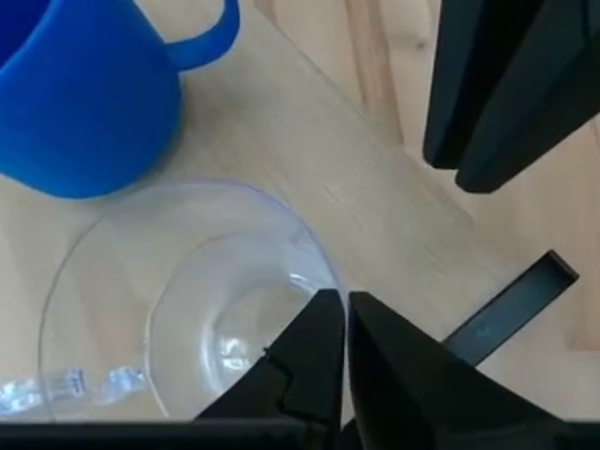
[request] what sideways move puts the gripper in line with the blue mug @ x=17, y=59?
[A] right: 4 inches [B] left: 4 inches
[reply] B
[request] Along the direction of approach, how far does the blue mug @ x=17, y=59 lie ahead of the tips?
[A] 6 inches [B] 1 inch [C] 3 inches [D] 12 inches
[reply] C
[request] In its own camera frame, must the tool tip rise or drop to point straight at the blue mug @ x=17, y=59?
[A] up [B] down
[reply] A
